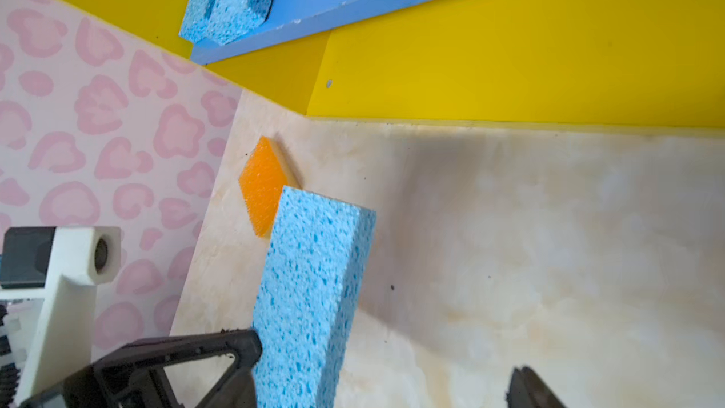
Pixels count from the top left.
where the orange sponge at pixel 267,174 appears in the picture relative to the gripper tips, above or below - Above
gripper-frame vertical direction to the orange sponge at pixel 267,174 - Down
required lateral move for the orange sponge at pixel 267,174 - Left
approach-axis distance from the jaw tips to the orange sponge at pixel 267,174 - 348 mm
